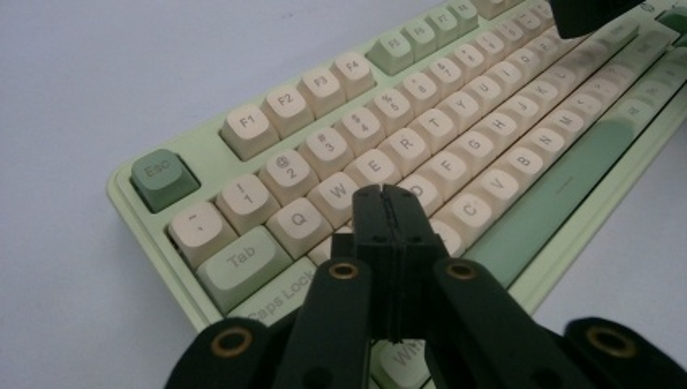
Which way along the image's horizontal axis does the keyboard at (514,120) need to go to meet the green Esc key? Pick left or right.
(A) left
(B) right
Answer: A
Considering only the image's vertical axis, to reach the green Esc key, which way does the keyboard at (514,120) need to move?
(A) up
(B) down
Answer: B
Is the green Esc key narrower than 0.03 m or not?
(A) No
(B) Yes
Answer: B
